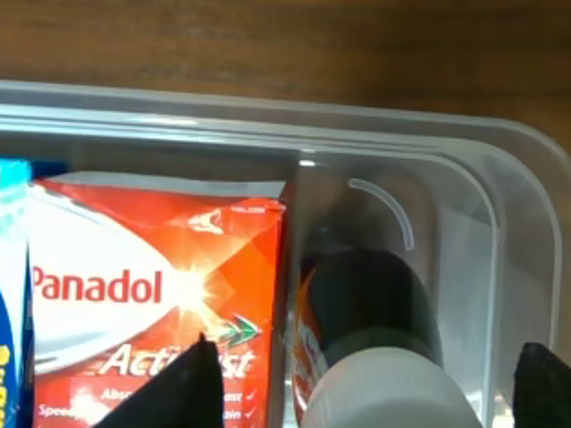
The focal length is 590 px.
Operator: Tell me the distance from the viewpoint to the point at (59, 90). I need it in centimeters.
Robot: 20.5 centimeters, roughly.
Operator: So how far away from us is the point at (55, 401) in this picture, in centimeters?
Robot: Close to 17.7 centimeters.
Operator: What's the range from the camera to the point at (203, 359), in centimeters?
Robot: I'd say 9.1 centimeters.
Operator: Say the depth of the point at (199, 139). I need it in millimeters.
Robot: I'd estimate 202 millimeters.
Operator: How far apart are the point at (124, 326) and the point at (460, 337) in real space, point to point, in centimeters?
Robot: approx 10.0 centimeters
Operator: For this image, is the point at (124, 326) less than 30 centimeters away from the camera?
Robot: yes
